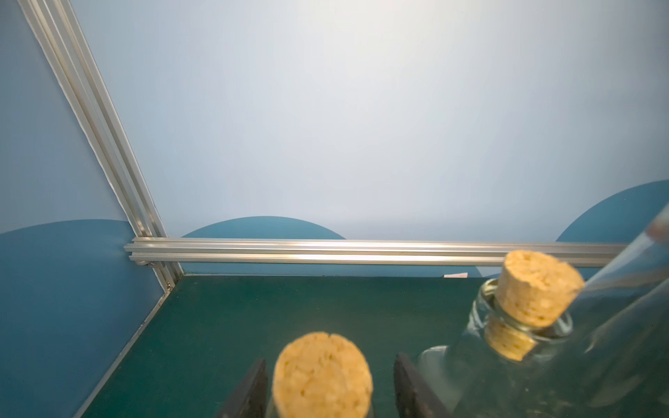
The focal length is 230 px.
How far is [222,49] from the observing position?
0.301 m

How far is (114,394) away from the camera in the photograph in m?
0.296

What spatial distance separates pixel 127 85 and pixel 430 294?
0.564 m

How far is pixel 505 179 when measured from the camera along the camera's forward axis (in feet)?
1.271

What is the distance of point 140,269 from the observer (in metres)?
0.424

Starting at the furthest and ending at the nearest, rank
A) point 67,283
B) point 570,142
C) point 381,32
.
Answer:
point 570,142
point 67,283
point 381,32

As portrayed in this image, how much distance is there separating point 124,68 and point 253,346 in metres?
0.399

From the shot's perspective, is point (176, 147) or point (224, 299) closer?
point (176, 147)

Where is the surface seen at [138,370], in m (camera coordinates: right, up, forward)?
(-0.263, -0.183, 0.319)

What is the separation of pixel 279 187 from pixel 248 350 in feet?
0.790

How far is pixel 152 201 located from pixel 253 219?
17.3 cm

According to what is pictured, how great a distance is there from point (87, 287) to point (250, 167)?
282 mm

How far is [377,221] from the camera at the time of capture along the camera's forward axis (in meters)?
0.432

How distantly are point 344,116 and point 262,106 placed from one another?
0.389 feet

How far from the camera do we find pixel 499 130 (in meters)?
0.349

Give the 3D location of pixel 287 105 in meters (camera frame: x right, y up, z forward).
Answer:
(-0.061, 0.163, 0.334)

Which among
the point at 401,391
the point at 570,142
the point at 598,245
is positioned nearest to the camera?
the point at 401,391

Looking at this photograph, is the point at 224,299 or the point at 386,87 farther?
the point at 224,299

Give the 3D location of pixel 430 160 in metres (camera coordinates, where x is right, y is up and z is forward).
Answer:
(0.162, 0.100, 0.374)

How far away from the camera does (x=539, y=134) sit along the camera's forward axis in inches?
13.83

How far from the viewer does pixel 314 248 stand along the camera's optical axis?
409 mm

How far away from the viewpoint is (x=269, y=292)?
430mm
